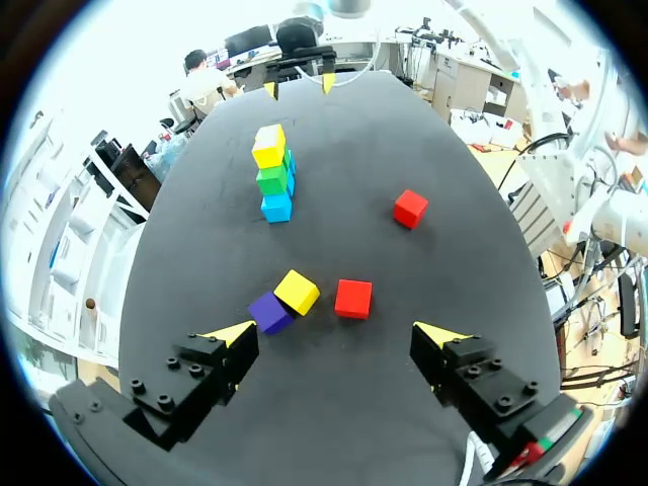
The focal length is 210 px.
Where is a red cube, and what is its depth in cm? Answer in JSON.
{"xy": [354, 294], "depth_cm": 19.0}
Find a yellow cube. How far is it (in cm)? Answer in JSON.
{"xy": [298, 293], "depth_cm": 19.5}
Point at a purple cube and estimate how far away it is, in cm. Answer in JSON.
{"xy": [266, 309], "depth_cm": 19.0}
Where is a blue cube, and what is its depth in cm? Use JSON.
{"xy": [275, 207], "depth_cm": 25.1}
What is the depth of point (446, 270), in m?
0.219
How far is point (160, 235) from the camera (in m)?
0.297
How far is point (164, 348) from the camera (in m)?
0.198
